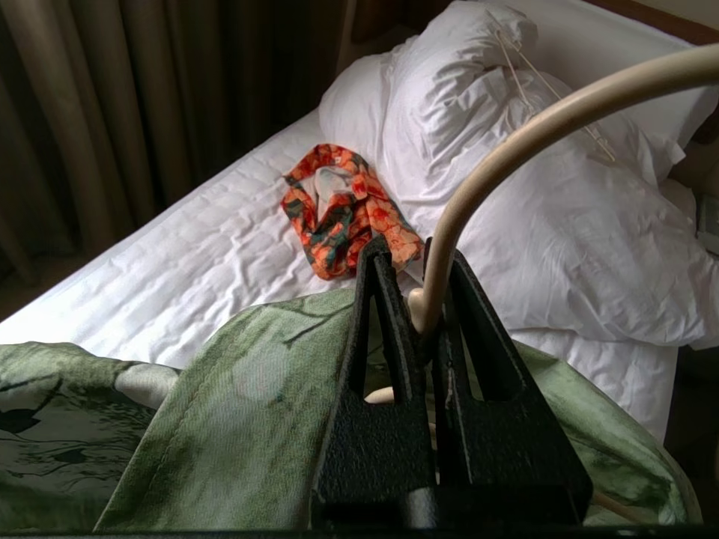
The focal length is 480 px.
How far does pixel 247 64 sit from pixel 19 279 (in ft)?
3.79

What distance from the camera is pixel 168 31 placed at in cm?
164.8

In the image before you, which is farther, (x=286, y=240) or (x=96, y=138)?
(x=96, y=138)

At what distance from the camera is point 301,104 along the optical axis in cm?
227.0

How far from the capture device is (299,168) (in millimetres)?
1248

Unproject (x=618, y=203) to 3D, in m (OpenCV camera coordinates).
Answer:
(0.540, -0.138, 0.984)

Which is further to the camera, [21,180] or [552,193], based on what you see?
[21,180]

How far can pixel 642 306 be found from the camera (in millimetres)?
974

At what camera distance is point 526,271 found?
0.98 meters

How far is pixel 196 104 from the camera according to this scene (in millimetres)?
1906

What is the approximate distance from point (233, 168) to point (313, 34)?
1.06 meters

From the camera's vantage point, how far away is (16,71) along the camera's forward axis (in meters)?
1.50

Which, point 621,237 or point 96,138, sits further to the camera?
point 96,138

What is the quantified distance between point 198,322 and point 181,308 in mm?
47

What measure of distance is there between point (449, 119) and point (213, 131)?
1.29 metres

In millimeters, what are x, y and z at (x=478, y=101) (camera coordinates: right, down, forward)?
(250, -352, 1000)

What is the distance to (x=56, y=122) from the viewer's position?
4.957 ft
